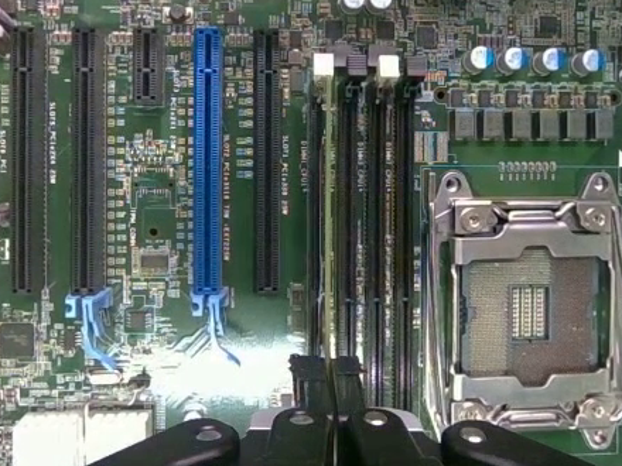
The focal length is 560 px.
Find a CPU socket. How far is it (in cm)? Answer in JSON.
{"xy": [529, 322], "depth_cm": 20.2}
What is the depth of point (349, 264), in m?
0.199
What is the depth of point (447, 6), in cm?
20.4
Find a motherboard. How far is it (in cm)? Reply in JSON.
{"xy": [170, 167], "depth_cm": 19.7}
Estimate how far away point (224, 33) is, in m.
0.199
